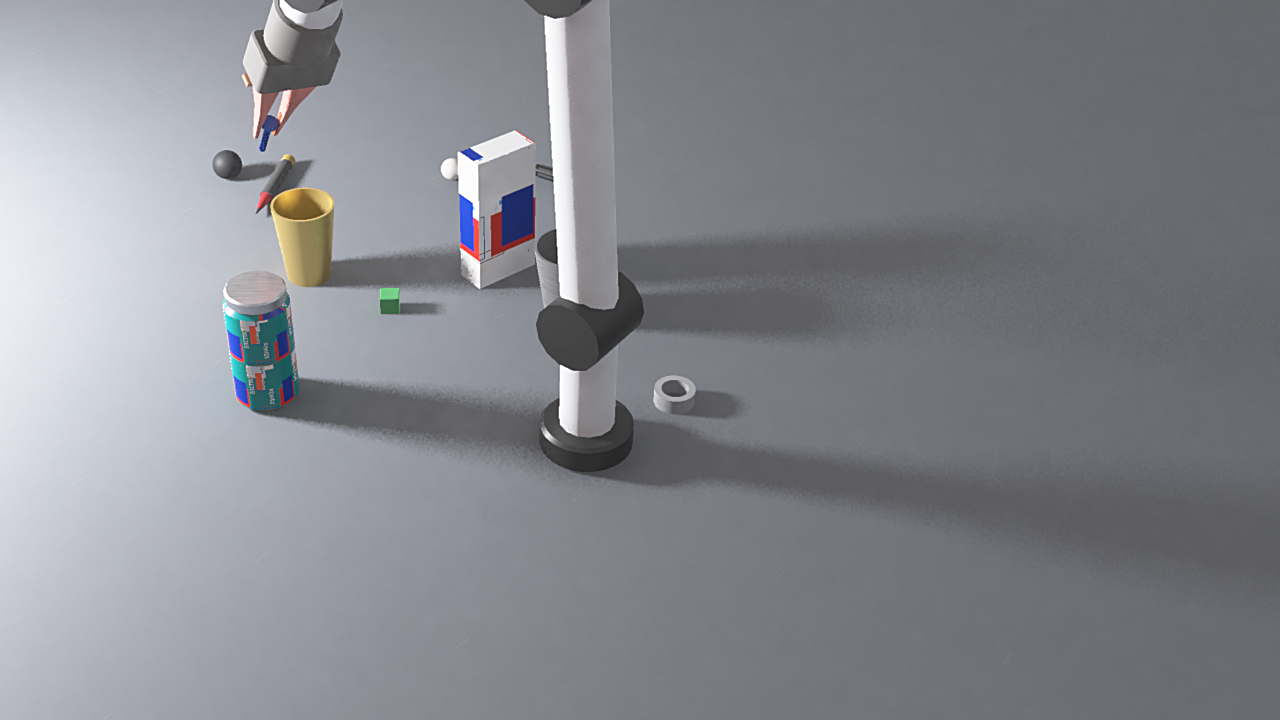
The distance from the camera to the jar located at (x=261, y=340) is 5.7 feet.
The camera sees the ball located at (x=227, y=164) at a depth of 7.1 feet.
In camera coordinates, the point at (x=593, y=63) has a depth of 4.9 feet.
In this image, the depth of the cup located at (x=305, y=234) is roughly 6.4 feet.
Seen from the camera, of the point at (x=433, y=392) and the point at (x=546, y=165) the further one is the point at (x=546, y=165).
